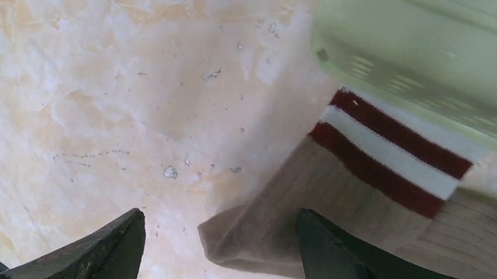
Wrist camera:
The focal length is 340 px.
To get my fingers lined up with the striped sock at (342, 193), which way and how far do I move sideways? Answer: Right 57 mm
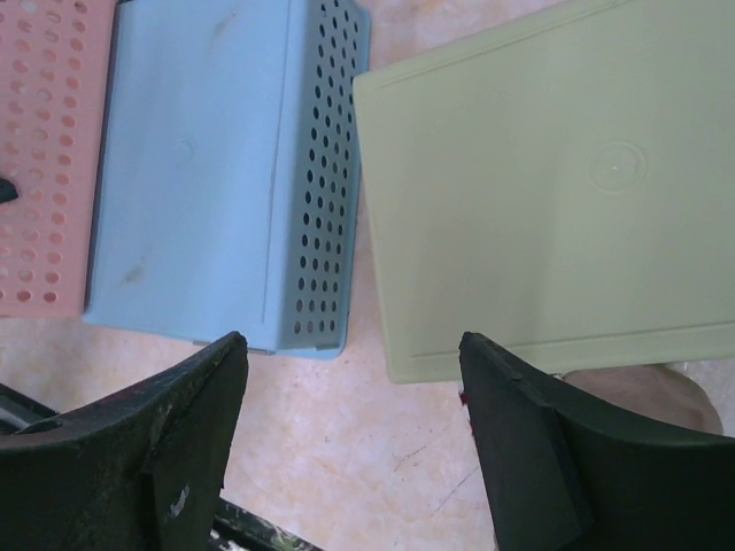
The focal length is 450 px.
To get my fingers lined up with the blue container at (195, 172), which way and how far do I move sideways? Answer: Left 118 mm
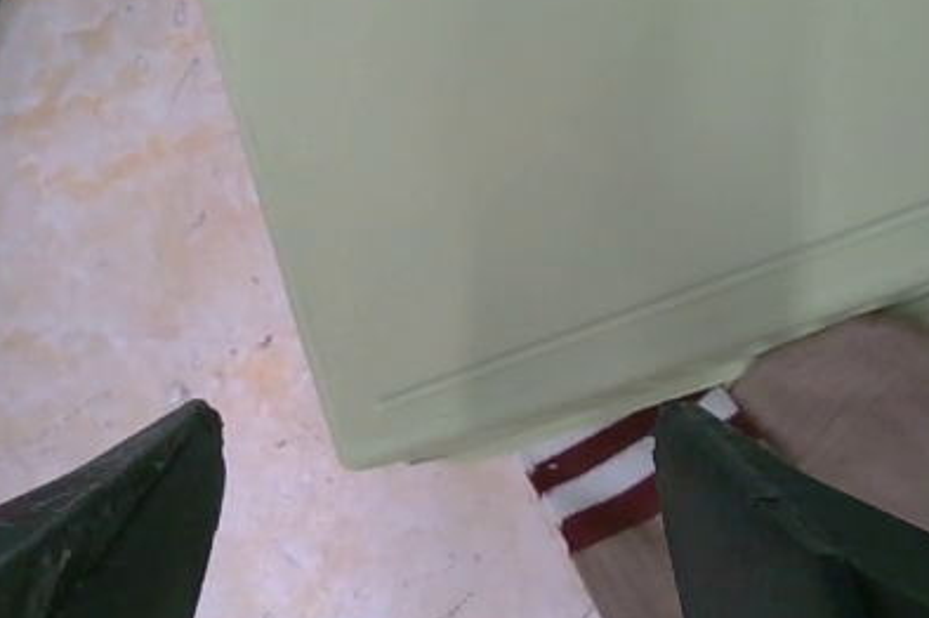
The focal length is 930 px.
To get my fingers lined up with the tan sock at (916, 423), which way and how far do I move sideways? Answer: Right 133 mm
